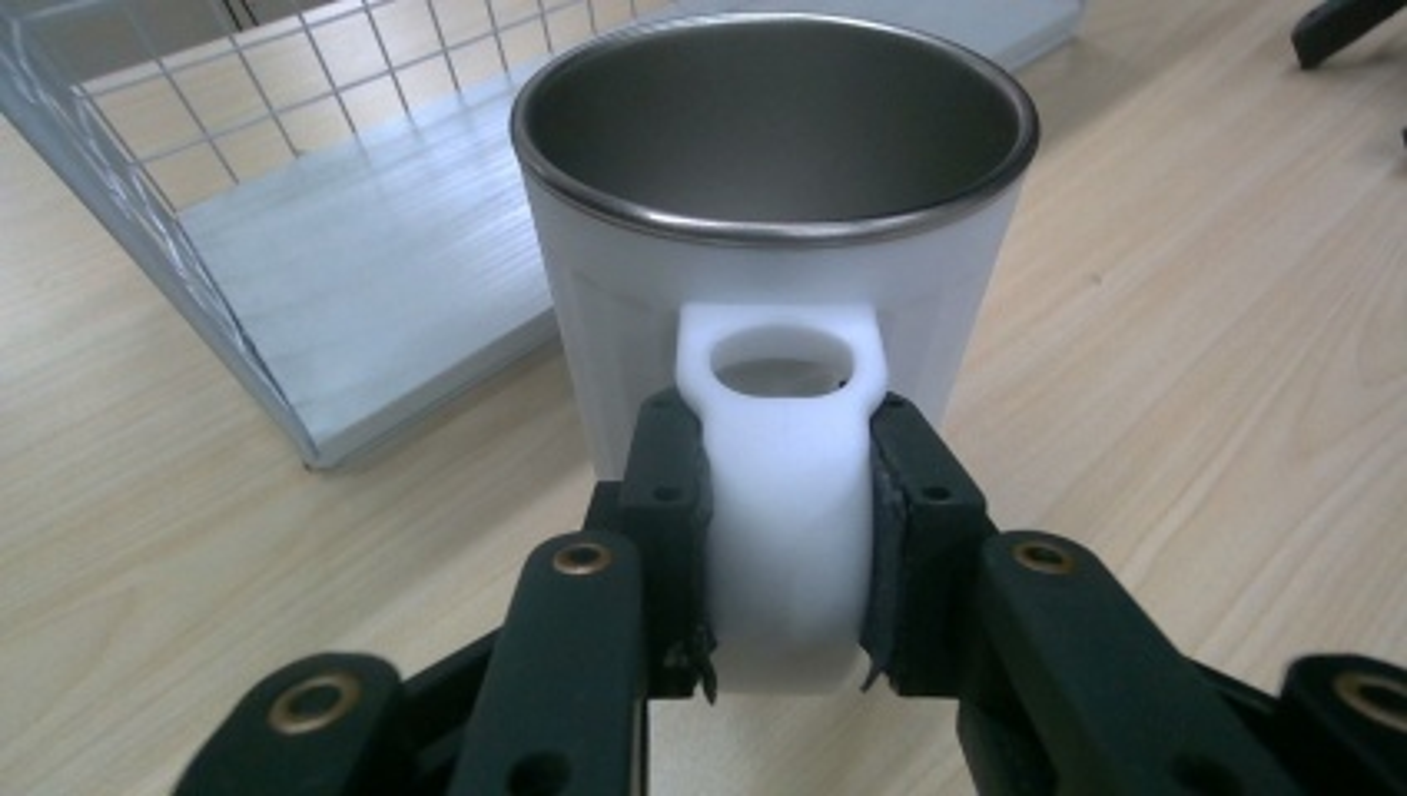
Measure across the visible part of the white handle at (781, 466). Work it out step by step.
Real size ≈ 5.0 cm
Edge pixels: (781, 306), (781, 688)
Size in the image = 688 - 306 = 382 px
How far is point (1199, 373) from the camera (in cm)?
22.3
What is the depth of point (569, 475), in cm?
21.1
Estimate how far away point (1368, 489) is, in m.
0.196
